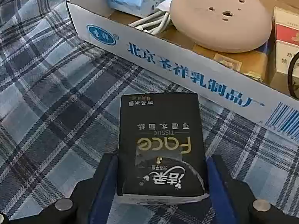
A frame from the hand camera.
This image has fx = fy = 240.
Q: quick check: the cardboard box at pixel (241, 88) or the plaid cloth at pixel (36, 92) closer to cam?
A: The cardboard box
Q: Would you mind estimating how wide the black tissue pack at pixel (162, 145) is?
A: 4.6 cm
Q: How much distance separates the camera from the black tissue pack at pixel (162, 145)?
A: 12.3 cm
